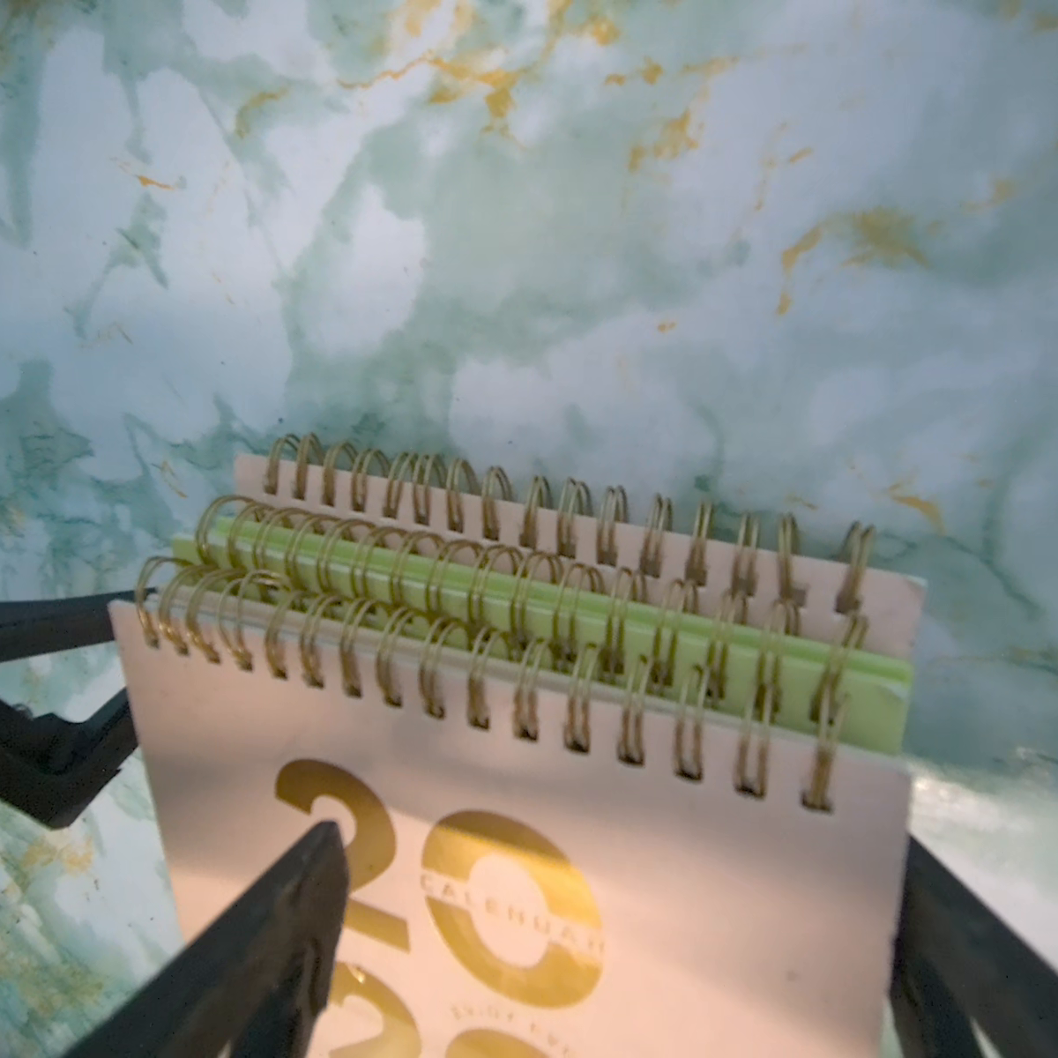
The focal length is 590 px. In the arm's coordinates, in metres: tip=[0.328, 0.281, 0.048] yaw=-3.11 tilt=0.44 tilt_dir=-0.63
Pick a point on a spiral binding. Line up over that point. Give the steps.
Spiral binding: at (217, 589)
Going straight down, the gripper lands at: (592, 854)
Gap right in the image ~ -0.082 m
Gap up in the image ~ 0.031 m
Image right, in the arm's axes = (cos(yaw), sin(yaw)) = (cos(-3.11), sin(-3.11)) = (-1.000, -0.032)
Image up, in the arm's axes = (-sin(yaw), cos(yaw)) = (0.032, -1.000)
Move = gap right * image right + gap up * image up = -0.082 * (-1.000, -0.032) + 0.031 * (0.032, -1.000) = (0.083, -0.028) m
Goal = tip + move = (0.328, 0.281) + (0.083, -0.028) = (0.411, 0.253) m
Distance to move = sqrt(0.083**2 + (-0.028)**2) = 0.088 m
Lined up to begin with (within 0.02 m)? 0.088 >= 0.02, so no
